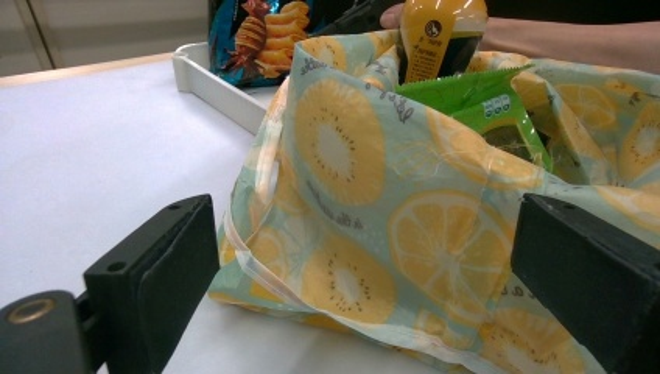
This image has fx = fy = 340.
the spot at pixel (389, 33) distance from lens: 24.7 cm.
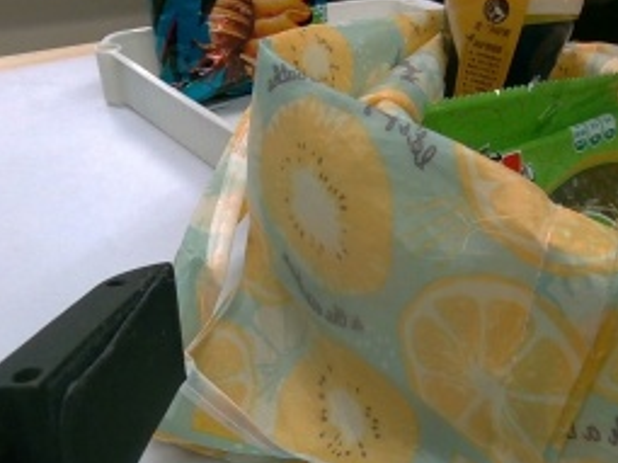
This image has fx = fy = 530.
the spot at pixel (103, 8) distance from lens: 133.2 cm.
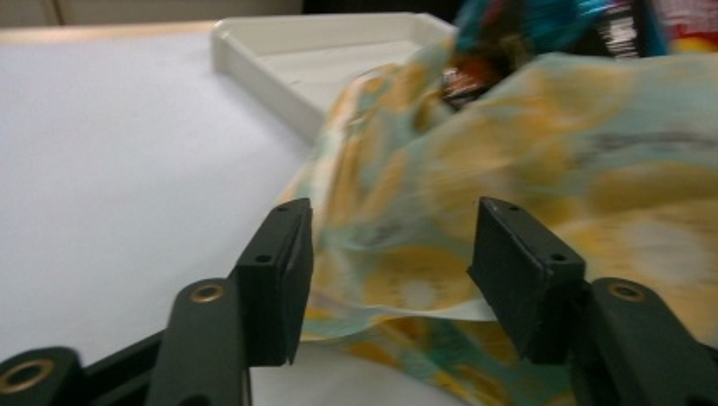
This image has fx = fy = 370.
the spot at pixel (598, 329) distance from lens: 6.1 cm.
